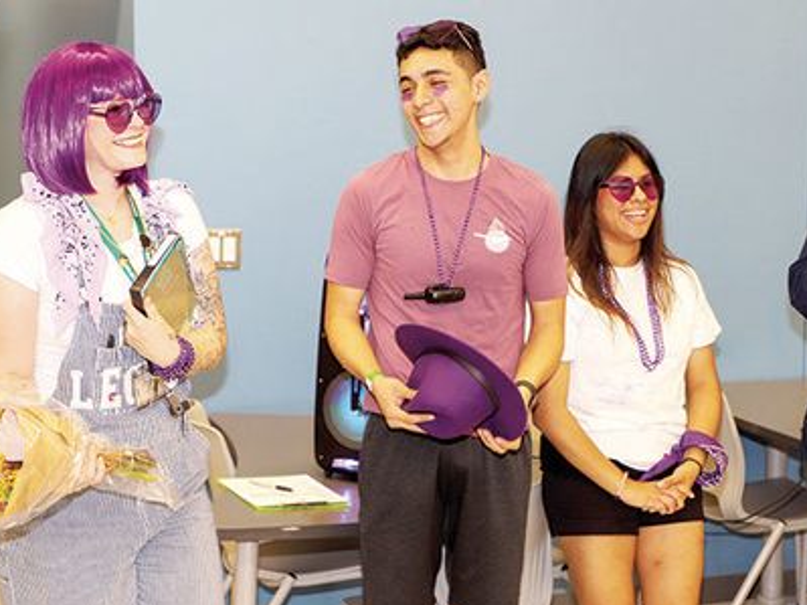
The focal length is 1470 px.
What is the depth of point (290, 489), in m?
3.438
